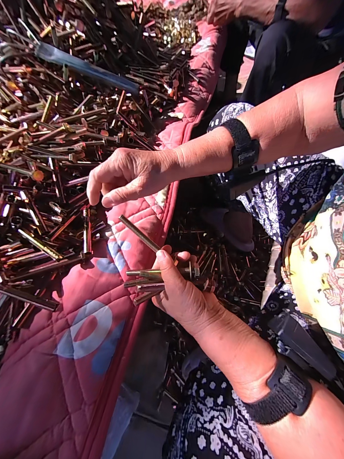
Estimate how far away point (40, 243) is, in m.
0.26
